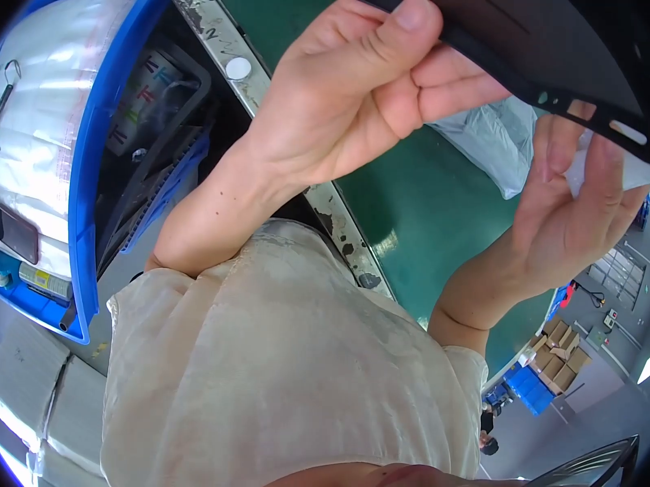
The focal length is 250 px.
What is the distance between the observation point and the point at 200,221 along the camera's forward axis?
0.578 ft

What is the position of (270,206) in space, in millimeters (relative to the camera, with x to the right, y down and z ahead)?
(-37, -25, 165)

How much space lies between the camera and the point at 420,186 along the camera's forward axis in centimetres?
39.0

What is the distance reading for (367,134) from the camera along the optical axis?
0.11m

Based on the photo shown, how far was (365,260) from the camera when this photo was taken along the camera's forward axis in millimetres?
398

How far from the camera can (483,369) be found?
0.23 m

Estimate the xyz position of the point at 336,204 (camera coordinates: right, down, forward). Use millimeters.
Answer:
(16, -53, 339)

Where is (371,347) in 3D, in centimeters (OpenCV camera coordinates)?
(4.3, 9.7, 21.5)

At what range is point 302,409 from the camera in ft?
0.47

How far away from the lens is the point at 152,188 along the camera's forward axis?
0.53 meters

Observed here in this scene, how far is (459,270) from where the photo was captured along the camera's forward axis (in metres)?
0.26

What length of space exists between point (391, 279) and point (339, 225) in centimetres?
17.9

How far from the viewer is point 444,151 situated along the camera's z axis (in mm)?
359
